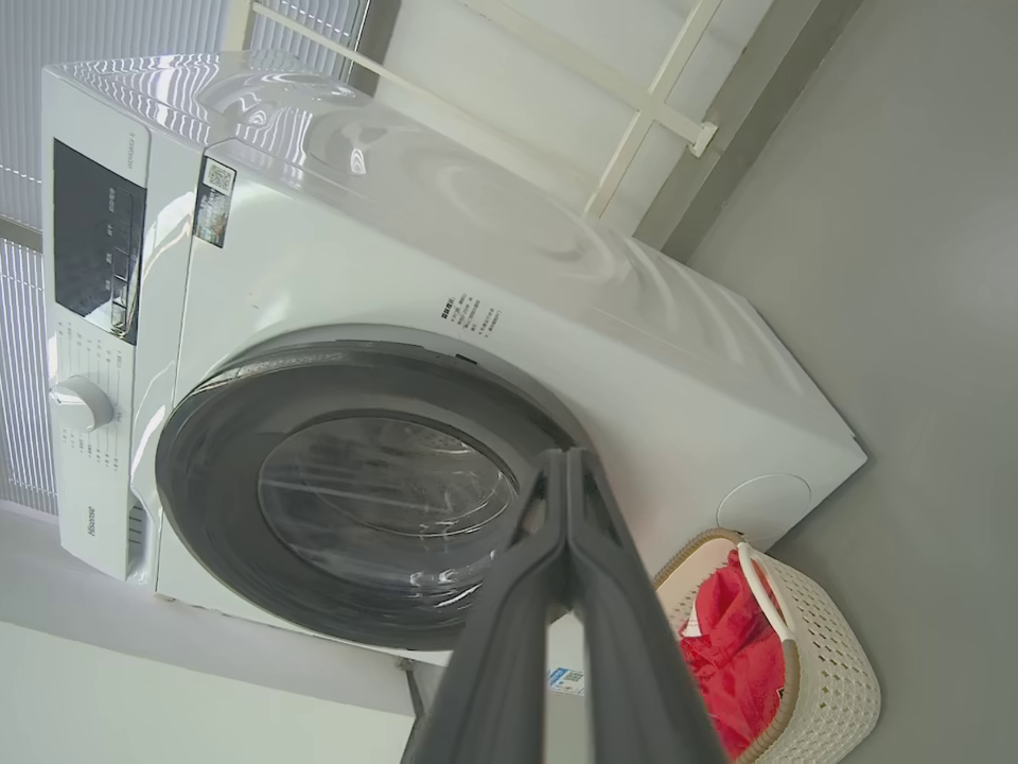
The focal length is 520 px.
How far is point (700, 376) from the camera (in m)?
0.51
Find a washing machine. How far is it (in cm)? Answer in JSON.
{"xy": [350, 325], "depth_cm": 46.7}
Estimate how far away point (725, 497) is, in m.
0.59
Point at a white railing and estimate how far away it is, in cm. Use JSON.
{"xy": [647, 99], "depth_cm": 117.8}
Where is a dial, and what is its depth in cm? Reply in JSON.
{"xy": [81, 406], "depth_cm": 51.0}
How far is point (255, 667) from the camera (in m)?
1.60
